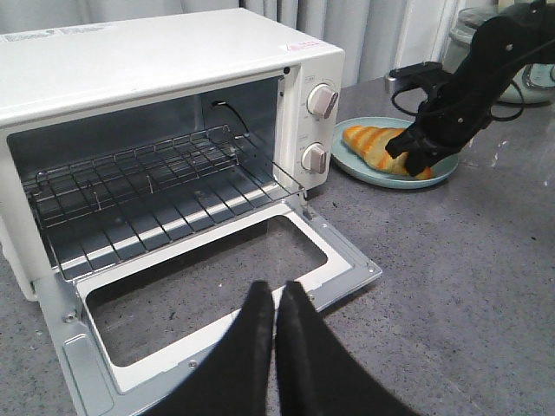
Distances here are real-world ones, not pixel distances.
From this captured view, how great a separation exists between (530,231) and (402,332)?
25.5 cm

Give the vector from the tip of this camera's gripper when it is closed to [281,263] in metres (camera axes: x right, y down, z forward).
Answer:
(0.004, 0.048, 0.359)

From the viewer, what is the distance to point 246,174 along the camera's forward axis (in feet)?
1.785

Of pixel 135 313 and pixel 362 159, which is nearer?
pixel 135 313

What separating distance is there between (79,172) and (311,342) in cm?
46.4

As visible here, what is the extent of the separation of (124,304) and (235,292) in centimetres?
10.8

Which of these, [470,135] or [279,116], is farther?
[470,135]

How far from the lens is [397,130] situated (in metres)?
0.612

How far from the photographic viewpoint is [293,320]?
8.9cm

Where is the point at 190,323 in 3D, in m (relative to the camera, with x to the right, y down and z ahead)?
(-0.083, 0.126, 0.406)

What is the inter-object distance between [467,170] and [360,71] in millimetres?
373

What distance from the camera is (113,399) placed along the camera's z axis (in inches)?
12.21

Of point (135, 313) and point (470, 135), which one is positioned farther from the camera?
point (470, 135)

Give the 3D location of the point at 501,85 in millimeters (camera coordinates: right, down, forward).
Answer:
(235, -111, 454)

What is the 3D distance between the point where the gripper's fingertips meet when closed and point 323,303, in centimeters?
28.7

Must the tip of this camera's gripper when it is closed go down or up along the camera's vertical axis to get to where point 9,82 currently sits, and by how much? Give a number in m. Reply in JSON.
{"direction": "up", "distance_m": 0.118}

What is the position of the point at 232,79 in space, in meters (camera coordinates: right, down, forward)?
(-0.042, -0.102, 0.393)

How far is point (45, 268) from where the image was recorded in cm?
38.4

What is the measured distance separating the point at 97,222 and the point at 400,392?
0.336 m

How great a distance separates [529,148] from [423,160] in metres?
0.272

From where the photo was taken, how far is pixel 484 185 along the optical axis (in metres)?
0.624

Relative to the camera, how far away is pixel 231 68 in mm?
390

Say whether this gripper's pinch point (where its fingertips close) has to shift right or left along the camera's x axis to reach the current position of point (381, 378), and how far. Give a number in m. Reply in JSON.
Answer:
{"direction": "right", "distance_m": 0.090}

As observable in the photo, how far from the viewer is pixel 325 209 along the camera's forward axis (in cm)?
56.1

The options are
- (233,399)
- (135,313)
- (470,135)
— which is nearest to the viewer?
(233,399)

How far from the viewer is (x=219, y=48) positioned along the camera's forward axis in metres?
0.428

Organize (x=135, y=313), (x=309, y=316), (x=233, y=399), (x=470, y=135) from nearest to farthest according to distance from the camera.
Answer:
1. (x=233, y=399)
2. (x=309, y=316)
3. (x=135, y=313)
4. (x=470, y=135)
